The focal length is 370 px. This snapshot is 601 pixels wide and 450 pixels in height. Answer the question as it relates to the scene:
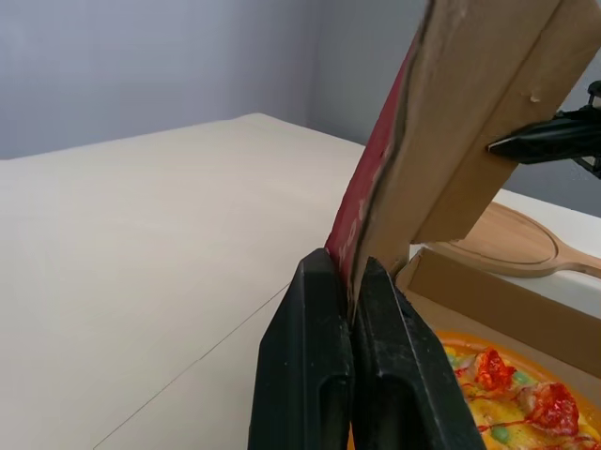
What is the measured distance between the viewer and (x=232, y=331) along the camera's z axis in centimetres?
26.7

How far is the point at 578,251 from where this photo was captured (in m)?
0.445

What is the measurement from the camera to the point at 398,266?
30.7 centimetres

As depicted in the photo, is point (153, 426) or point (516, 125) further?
point (516, 125)

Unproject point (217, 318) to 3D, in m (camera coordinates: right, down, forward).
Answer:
(-0.064, 0.070, 0.278)

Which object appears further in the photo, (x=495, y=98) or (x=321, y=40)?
(x=321, y=40)

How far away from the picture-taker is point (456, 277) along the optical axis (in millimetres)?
309

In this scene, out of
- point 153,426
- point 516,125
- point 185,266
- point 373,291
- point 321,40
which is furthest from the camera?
point 321,40

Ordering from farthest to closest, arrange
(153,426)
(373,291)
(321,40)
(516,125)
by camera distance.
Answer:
(321,40)
(516,125)
(153,426)
(373,291)

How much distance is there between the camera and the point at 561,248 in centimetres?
44.4

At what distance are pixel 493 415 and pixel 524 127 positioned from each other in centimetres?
18.7

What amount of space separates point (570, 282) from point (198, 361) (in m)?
0.396

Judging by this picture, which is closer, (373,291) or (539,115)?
(373,291)

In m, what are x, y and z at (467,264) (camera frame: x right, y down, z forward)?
(0.136, 0.033, 0.304)

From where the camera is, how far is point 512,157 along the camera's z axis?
0.263 m

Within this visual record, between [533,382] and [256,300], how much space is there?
20.1 centimetres

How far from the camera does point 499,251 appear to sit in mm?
418

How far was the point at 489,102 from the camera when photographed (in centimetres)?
21.9

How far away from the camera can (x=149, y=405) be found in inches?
8.23

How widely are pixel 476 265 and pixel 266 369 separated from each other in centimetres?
37.7

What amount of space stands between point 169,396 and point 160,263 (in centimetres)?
13.5

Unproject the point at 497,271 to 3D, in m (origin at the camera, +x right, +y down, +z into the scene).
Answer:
(0.206, 0.049, 0.388)

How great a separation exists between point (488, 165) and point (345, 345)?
252 mm
